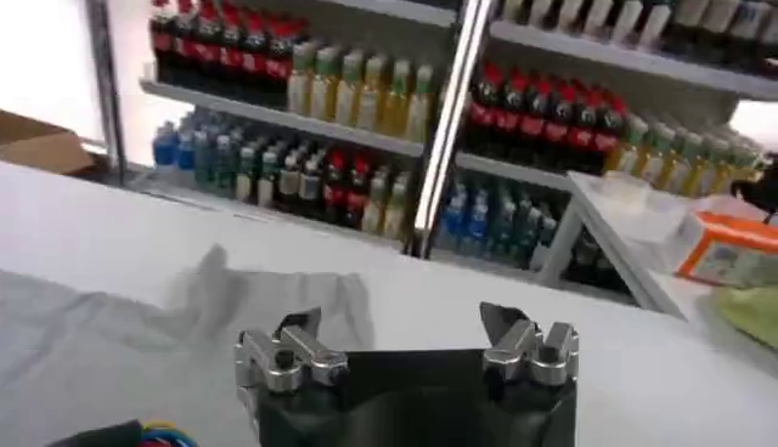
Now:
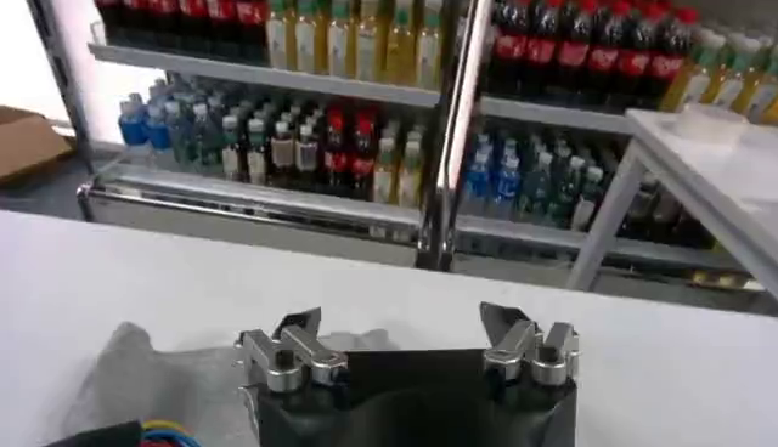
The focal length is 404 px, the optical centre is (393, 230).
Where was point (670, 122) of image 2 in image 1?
[598, 183]
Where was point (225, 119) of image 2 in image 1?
[243, 150]
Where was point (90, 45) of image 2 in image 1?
[141, 79]
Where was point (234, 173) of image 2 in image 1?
[245, 196]
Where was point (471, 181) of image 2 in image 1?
[446, 220]
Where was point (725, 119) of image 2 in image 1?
[634, 184]
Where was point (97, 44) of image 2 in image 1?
[147, 79]
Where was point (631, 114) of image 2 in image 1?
[569, 175]
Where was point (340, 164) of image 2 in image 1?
[337, 197]
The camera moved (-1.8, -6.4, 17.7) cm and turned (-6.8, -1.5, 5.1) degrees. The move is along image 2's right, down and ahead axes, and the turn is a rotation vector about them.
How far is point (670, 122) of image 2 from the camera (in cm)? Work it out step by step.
In image 1: (598, 183)
Lens distortion: small
Corrected for the turn = (598, 183) rotated by (6.8, 1.5, -5.1) degrees = (609, 113)
Shift in x = 609 − 670 = -61 px
Pixels from centre = 609 − 393 = 216 px
Depth = (focal length × move right − pixels from centre × move ahead) ÷ shift = (404 × (-1.8) − 216 × 17.7) ÷ (-61) = (-727.2 − 3823.2) ÷ (-61) = -4550.4 ÷ (-61) = 74.6 cm
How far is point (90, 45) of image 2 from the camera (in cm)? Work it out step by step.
In image 1: (141, 79)
Lens distortion: small
Corrected for the turn = (141, 79) rotated by (6.8, 1.5, -5.1) degrees = (129, 49)
Shift in x = 129 − 90 = 39 px
Pixels from centre = 129 − 393 = -264 px
Depth = (focal length × move right − pixels from centre × move ahead) ÷ shift = (404 × (-1.8) − (-264) × 17.7) ÷ 39 = (-727.2 − (-4672.8)) ÷ 39 = 3945.6 ÷ 39 = 101.2 cm
